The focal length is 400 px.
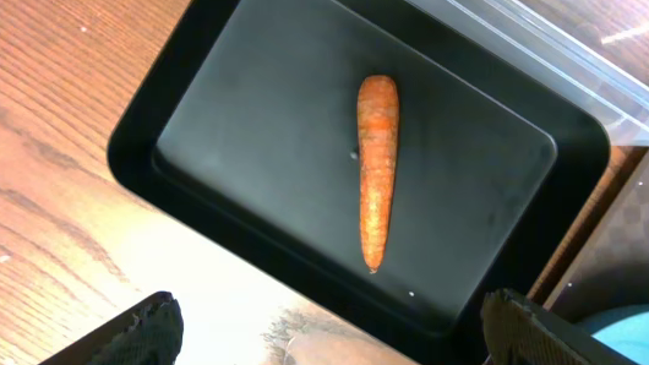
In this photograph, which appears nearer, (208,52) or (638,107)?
(638,107)

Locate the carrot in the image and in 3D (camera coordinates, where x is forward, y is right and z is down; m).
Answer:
(377, 170), at (0.255, 0.034, -0.008)

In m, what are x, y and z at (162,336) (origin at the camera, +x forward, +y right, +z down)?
(0.088, -0.035, 0.033)

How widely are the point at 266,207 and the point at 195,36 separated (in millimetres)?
122

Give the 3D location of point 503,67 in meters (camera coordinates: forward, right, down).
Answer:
(0.245, 0.112, -0.072)

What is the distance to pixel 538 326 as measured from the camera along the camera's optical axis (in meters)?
0.073

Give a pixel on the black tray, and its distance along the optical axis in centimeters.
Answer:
[241,109], 27.6 centimeters

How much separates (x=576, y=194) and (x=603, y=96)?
0.243ft

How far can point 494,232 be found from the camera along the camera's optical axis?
281 mm

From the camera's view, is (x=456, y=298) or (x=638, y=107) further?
(x=456, y=298)

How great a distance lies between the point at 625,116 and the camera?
0.684 feet

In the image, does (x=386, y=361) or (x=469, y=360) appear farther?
(x=386, y=361)

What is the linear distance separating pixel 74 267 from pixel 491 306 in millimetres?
293

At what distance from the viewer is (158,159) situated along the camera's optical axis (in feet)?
0.913

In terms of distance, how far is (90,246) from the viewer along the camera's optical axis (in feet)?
0.937

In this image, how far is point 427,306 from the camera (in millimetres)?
285

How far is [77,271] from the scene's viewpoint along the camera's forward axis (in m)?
0.287

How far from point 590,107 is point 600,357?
0.208 metres

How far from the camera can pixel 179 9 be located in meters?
0.274
